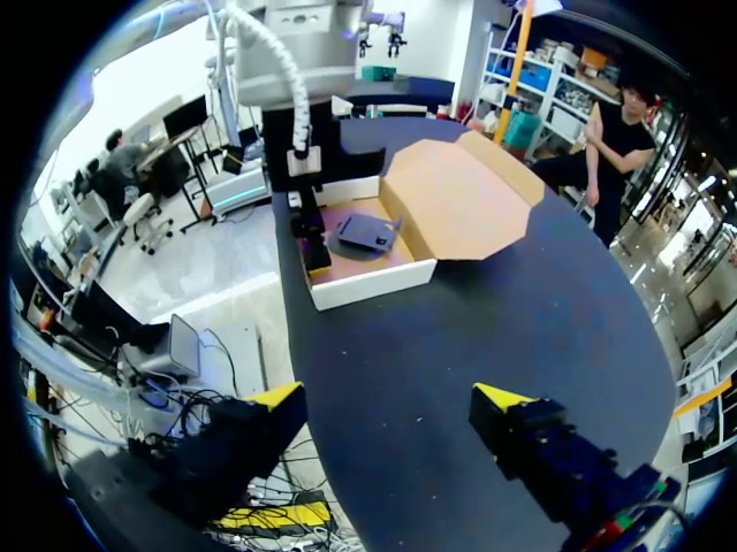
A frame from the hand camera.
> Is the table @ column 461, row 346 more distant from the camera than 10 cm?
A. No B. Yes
B. Yes
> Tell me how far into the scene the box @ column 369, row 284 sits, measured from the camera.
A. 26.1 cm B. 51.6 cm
A. 26.1 cm
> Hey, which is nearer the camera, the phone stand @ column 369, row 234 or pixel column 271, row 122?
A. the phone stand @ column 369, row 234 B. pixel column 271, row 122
B. pixel column 271, row 122
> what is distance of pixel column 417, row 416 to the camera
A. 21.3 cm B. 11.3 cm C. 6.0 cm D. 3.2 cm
A. 21.3 cm
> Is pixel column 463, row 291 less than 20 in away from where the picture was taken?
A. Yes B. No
A. Yes
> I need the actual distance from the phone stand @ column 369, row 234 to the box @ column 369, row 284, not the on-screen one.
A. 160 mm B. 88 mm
B. 88 mm
